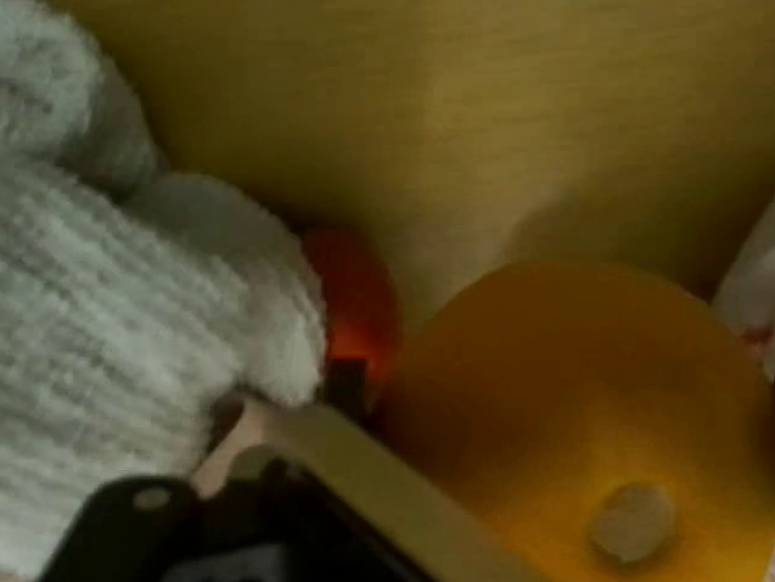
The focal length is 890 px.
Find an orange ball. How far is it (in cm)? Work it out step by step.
Position in the image: (574, 358)
Edge pixels: (458, 295), (767, 570)
Size in pixels = sqrt((767 - 458)^2 + (570 - 295)^2) = 414 px
Physical size ≈ 6.6 cm
Depth = focal length * physical size / size in pixels = 890 * 6.6 / 414 = 14.2 cm
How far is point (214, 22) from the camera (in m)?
0.238
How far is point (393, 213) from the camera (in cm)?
26.8
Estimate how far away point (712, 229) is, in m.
0.278
